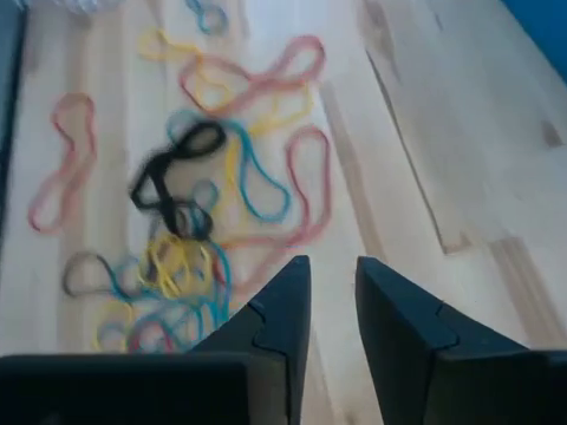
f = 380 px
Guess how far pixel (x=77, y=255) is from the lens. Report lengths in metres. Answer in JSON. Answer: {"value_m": 0.326}
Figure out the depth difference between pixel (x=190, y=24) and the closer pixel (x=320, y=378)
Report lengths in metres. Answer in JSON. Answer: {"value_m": 0.152}
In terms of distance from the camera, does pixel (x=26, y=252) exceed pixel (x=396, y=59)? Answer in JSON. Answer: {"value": true}
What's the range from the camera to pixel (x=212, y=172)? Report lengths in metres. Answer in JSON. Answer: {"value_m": 0.305}
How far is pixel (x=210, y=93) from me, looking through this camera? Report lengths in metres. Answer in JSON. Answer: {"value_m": 0.335}
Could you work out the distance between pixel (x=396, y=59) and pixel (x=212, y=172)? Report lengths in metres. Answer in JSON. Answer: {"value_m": 0.164}
